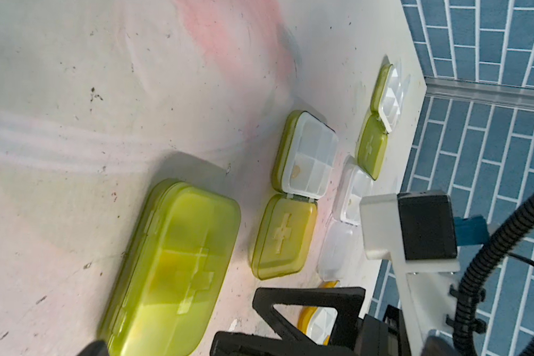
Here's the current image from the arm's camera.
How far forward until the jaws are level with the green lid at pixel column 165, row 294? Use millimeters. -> 81mm
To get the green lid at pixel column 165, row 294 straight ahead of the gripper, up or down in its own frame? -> down
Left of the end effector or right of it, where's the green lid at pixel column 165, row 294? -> left
